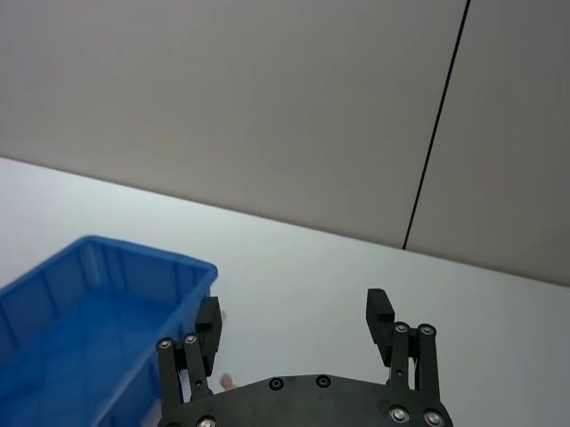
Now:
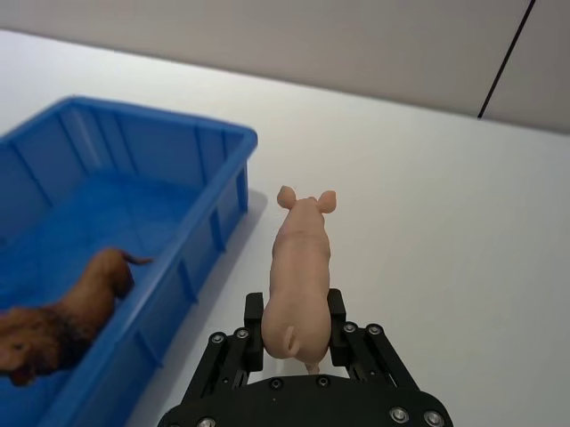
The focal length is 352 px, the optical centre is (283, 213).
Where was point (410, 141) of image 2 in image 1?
[344, 269]
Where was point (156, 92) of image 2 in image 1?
[151, 221]
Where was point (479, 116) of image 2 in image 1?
[403, 248]
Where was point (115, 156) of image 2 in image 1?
[113, 277]
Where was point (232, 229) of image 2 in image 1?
hidden
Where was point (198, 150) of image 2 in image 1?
[175, 277]
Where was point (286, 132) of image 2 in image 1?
[248, 258]
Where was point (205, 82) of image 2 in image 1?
[191, 214]
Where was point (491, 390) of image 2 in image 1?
out of view
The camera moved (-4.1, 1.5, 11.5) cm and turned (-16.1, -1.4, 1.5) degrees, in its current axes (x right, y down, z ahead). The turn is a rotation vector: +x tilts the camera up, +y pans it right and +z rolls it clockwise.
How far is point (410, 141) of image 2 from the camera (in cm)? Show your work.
Match in image 1: (344, 269)
Lens distortion: small
Corrected for the turn = (344, 269) rotated by (16.1, 1.4, -1.5) degrees = (353, 168)
Shift in x = 353 - 410 = -57 px
Pixels from centre = 353 - 283 = 70 px
Depth = (focal length · move right - pixels from centre · move ahead) / shift = (352 · (-4.1) - 70 · 11.5) / (-57) = (-1443.2 - 805) / (-57) = -2248.2 / (-57) = 39.4 cm
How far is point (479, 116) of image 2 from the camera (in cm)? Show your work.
Match in image 1: (403, 248)
Lens distortion: small
Corrected for the turn = (403, 248) rotated by (16.1, 1.4, -1.5) degrees = (414, 145)
Shift in x = 414 - 479 = -65 px
Pixels from centre = 414 - 283 = 131 px
Depth = (focal length · move right - pixels from centre · move ahead) / shift = (352 · (-4.1) - 131 · 11.5) / (-65) = (-1443.2 - 1506.5) / (-65) = -2949.7 / (-65) = 45.4 cm
